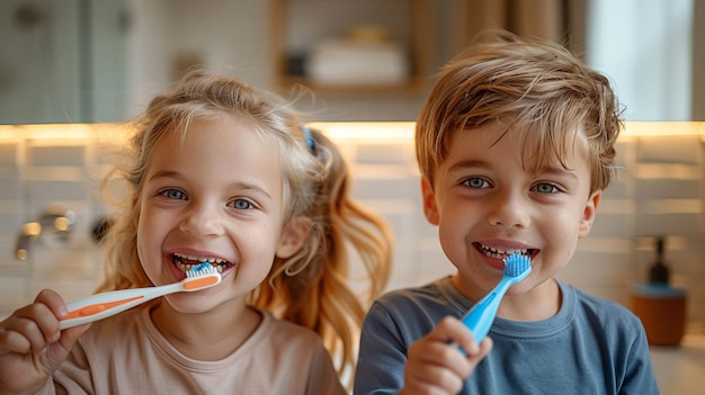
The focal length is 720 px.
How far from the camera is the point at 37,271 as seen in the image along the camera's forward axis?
1041 mm

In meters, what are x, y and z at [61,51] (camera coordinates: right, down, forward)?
(-0.49, -0.25, 1.22)

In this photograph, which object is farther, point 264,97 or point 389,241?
point 389,241

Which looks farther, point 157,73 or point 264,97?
point 157,73

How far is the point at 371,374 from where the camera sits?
0.78 metres

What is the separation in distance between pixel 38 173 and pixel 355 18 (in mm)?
708

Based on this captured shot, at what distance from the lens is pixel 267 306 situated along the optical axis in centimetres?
99

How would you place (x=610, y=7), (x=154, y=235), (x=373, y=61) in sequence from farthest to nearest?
(x=373, y=61), (x=610, y=7), (x=154, y=235)

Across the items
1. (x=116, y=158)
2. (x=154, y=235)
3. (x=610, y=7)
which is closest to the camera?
(x=154, y=235)

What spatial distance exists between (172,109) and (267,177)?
0.13 meters

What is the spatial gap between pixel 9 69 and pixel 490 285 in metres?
0.82

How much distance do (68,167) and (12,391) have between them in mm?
487

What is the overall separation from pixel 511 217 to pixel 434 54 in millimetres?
744

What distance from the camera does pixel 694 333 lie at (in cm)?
99

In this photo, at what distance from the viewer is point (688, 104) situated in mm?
981

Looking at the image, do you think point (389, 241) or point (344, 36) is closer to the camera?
point (389, 241)

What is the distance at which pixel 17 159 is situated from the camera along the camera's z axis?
1.01 metres

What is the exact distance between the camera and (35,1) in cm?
115

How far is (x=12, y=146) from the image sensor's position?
1.00 metres

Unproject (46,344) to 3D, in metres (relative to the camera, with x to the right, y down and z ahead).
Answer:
(-0.30, 0.14, 0.70)

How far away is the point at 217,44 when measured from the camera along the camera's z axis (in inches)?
59.0

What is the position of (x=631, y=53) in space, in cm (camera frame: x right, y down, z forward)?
(42, -22, 109)

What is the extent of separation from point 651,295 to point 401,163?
17.5 inches
